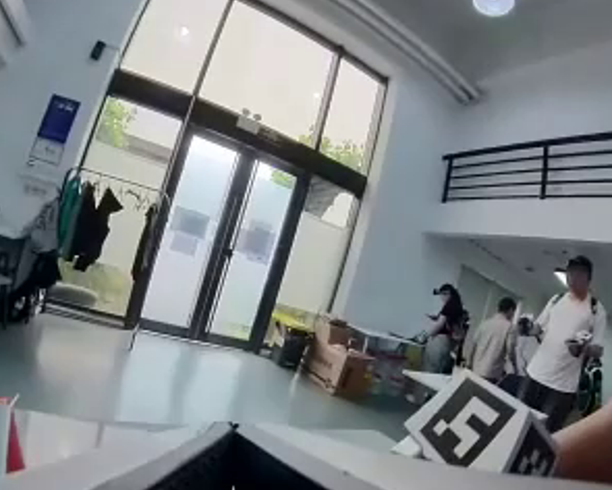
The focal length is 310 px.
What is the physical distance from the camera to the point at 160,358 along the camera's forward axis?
8.347 ft

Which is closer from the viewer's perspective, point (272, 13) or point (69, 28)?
point (69, 28)

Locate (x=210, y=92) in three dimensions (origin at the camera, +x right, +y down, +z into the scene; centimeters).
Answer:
(-103.4, -180.0, 335.7)

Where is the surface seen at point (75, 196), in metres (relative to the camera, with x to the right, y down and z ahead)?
(-1.987, -0.475, 2.263)

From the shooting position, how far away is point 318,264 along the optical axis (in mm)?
4229

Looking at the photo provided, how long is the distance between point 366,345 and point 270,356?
119.4 centimetres

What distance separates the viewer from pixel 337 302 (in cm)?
428.9

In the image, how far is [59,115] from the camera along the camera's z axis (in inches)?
89.96

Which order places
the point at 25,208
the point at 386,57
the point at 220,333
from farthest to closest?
the point at 386,57, the point at 220,333, the point at 25,208

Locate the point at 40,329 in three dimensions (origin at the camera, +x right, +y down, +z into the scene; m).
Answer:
(-2.267, 0.720, 2.021)

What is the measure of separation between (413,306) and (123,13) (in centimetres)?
538.3

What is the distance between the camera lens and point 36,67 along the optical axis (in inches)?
83.30

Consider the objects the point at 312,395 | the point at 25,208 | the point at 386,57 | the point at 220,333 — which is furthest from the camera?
the point at 386,57

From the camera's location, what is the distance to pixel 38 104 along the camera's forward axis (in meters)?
2.166

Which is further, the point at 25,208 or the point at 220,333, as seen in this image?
the point at 220,333

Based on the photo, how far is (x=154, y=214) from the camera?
8.810 feet

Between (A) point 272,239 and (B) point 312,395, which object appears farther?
(A) point 272,239

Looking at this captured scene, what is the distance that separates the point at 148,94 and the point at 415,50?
376.0 cm

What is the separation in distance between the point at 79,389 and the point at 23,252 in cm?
154.1

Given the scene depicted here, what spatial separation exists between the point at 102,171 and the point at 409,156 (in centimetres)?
411.1

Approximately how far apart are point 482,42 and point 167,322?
636.2cm

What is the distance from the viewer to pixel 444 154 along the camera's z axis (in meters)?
5.097

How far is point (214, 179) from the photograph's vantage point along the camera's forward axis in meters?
3.455
